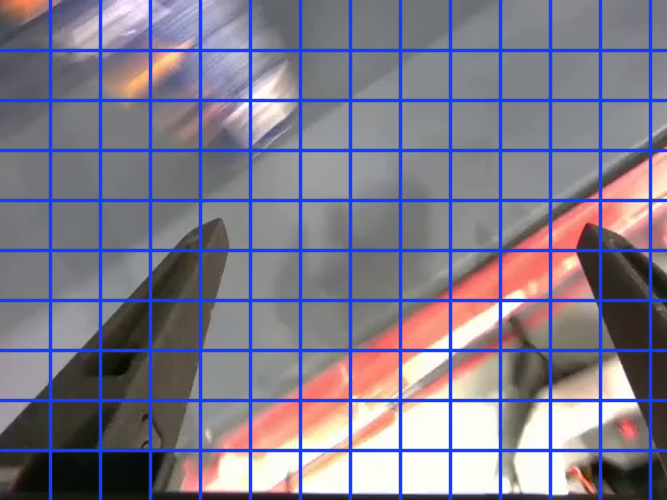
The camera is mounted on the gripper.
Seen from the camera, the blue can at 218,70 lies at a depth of 0.235 m.
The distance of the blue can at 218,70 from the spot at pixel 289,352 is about 0.158 m.
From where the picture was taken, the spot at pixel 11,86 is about 0.346 m away.
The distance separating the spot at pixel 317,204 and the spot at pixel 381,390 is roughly 0.120 m.
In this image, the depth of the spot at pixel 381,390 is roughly 0.261 m.
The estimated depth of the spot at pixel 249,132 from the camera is 0.288 m.
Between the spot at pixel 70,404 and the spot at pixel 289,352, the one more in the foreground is the spot at pixel 70,404.
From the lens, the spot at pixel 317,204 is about 0.292 m away.
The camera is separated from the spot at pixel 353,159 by 0.294 m.
